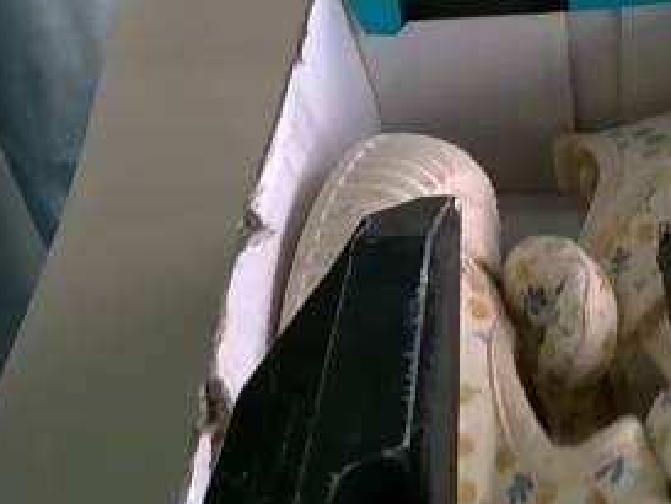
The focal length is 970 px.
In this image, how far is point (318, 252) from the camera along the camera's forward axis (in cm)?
20.6

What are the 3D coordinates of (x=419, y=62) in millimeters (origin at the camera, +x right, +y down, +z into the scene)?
(22, -50, 252)

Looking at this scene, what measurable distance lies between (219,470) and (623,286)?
0.158 metres

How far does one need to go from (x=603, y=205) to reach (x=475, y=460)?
0.075 metres

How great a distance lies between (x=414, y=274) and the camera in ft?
0.259

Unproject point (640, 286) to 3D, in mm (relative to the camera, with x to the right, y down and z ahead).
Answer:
(67, 8, 206)

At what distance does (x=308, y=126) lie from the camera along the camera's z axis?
22.3 cm

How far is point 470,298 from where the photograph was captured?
0.668 feet

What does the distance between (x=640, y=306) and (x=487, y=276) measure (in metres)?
0.034

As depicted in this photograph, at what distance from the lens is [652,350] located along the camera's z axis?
0.199 meters

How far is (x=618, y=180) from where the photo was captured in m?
0.227

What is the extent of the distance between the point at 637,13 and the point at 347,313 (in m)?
0.186

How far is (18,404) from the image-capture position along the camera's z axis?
289mm

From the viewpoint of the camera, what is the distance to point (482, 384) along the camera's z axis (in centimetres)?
19.4

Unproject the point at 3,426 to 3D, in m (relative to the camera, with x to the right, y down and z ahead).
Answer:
(-0.089, 0.047, 0.285)

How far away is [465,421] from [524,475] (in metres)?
0.015

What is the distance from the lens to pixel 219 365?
182mm

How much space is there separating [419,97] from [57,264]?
0.436ft
